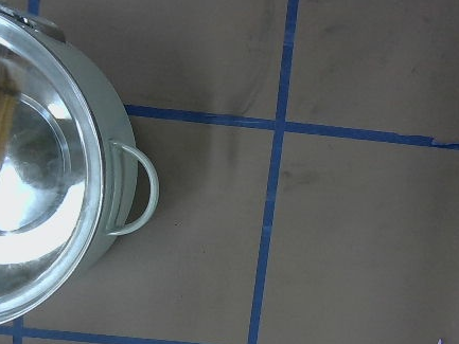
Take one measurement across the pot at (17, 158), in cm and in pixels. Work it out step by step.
Real size ≈ 22.1 cm
Edges: (26, 13), (26, 311)
Apparent size = 311 - 13 = 298 px
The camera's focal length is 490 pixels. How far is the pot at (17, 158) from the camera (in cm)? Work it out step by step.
Distance from the camera = focal length × real size / apparent size = 490 × 22.1 / 298 = 36.3 cm
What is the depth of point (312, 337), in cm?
51.4
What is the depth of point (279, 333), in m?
0.513
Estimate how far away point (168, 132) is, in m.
0.477
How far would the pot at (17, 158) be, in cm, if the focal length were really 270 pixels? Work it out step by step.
Distance from the camera = focal length × real size / apparent size = 270 × 22.1 / 298 = 20.0 cm
